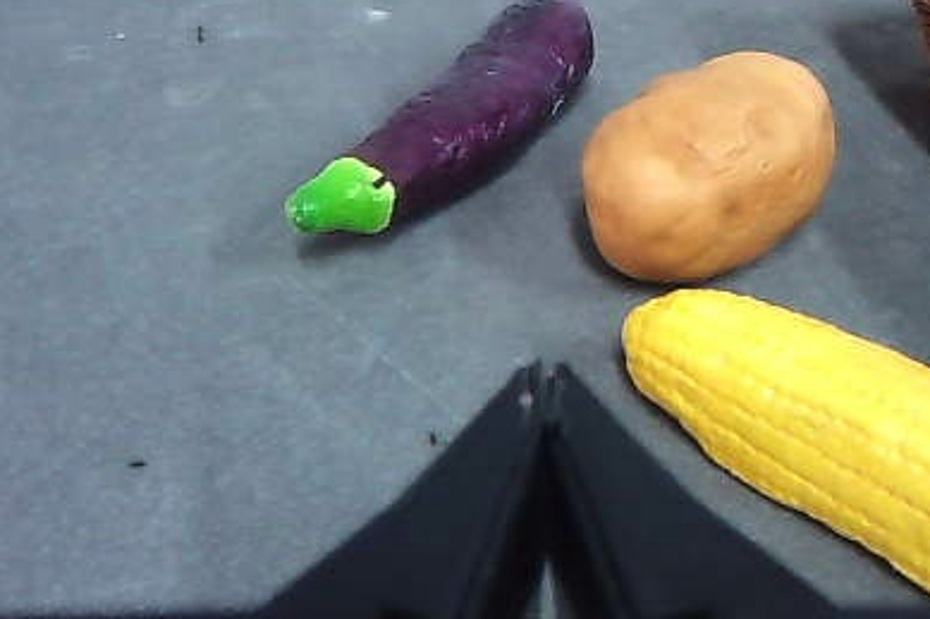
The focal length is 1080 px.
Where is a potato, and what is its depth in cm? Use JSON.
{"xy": [708, 161], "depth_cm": 31.1}
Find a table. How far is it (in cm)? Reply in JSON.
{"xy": [51, 276], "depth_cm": 33.1}
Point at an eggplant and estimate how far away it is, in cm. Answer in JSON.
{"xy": [457, 113], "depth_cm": 36.2}
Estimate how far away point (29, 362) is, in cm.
29.9
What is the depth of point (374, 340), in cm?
31.2
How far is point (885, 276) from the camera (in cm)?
34.6
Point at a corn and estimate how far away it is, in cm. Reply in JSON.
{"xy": [897, 448], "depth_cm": 23.4}
